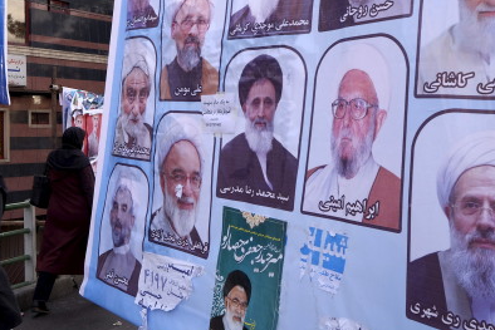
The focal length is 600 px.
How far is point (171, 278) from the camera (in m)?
2.902
